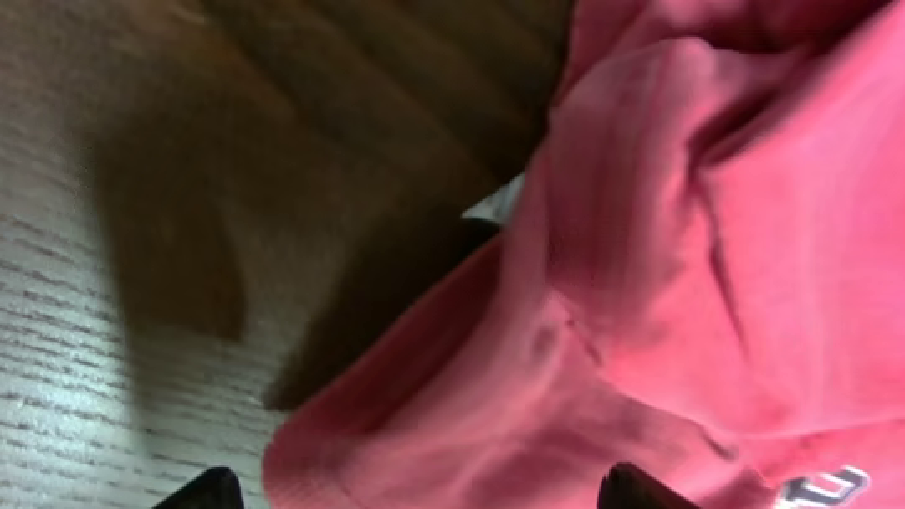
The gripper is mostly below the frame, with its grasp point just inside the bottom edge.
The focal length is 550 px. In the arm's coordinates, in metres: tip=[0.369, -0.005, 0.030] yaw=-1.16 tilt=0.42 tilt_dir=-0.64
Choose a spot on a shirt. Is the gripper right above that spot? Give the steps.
Shirt: at (554, 417)
Spot straight below the gripper: (371, 422)
Gap right in the picture ≈ 0.047 m
Gap up in the picture ≈ -0.006 m
Picture right, in the arm's axes = (cos(yaw), sin(yaw)) = (cos(-1.16), sin(-1.16)) = (0.399, -0.917)
Picture up, in the arm's axes = (-sin(yaw), cos(yaw)) = (0.917, 0.399)
Move = gap right × picture right + gap up × picture up = 0.047 × (0.399, -0.917) + (-0.006) × (0.917, 0.399) = (0.013, -0.045) m
Goal = tip + move = (0.369, -0.005) + (0.013, -0.045) = (0.382, -0.050) m
Distance to move = √(0.013² + (-0.045)²) = 0.047 m
Lined up (within 0.02 m)? 0.047 ≥ 0.02, so no
